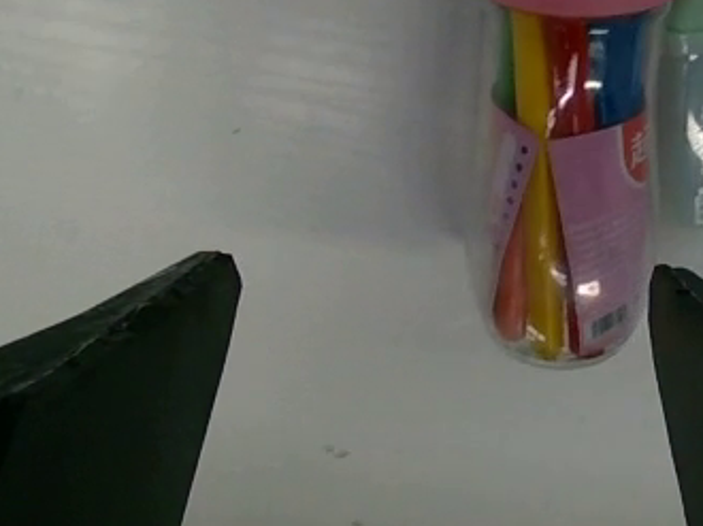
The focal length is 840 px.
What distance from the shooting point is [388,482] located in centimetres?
30.7

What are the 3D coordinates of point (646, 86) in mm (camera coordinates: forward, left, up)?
(178, -66, 39)

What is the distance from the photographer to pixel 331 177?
0.23 metres

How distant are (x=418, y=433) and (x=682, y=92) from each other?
14.9 centimetres

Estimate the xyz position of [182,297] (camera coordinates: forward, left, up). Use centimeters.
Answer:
(13.1, 2.5, -0.5)

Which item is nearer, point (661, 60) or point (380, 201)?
point (661, 60)

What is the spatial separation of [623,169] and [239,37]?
3.86 inches

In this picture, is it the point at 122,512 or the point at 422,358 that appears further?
the point at 422,358

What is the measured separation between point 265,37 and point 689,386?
0.14 metres

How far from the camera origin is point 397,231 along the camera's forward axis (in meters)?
0.24

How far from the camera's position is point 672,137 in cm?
21.0

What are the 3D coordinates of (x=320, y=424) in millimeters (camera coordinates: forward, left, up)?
(289, 9, -53)

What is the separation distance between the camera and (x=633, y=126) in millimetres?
178

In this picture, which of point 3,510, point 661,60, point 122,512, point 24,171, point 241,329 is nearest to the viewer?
point 3,510

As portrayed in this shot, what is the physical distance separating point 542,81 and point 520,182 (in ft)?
0.08

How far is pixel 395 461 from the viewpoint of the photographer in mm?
300

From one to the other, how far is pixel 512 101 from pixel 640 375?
133mm

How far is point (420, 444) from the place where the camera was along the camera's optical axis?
29.5cm

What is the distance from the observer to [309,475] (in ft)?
1.00

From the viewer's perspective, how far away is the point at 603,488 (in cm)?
30.9

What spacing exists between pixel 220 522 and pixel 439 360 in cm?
11.0

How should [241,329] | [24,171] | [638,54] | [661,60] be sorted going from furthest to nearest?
[241,329]
[24,171]
[661,60]
[638,54]

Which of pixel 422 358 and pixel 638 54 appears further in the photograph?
pixel 422 358
